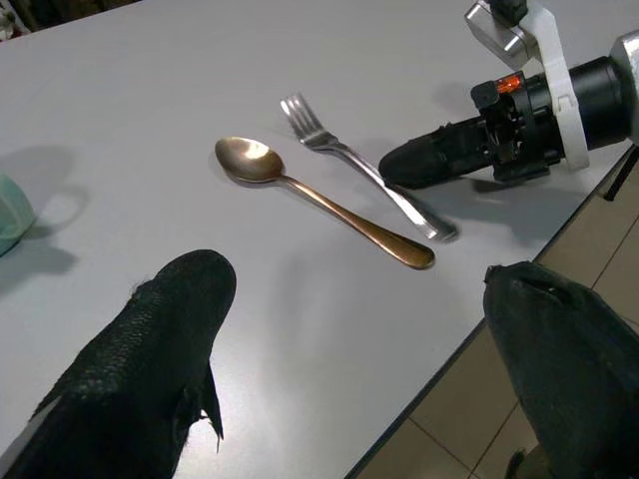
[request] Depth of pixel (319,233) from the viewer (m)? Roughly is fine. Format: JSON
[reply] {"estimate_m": 0.27}
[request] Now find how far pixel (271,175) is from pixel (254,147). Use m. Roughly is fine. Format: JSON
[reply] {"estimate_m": 0.03}
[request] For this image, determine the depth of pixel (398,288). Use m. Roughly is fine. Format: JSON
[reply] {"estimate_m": 0.24}
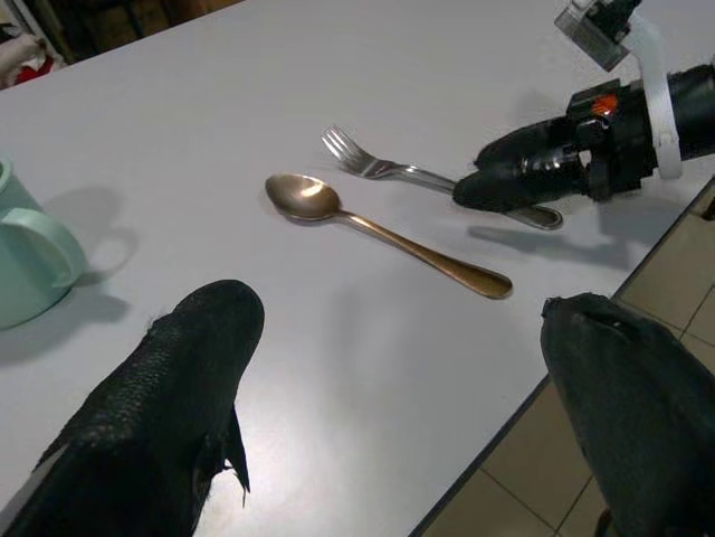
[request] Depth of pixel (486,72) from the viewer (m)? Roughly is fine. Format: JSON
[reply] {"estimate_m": 0.44}
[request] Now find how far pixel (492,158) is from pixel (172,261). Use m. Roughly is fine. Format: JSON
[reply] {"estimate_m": 0.22}
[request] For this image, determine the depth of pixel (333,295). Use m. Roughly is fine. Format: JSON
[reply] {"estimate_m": 0.28}
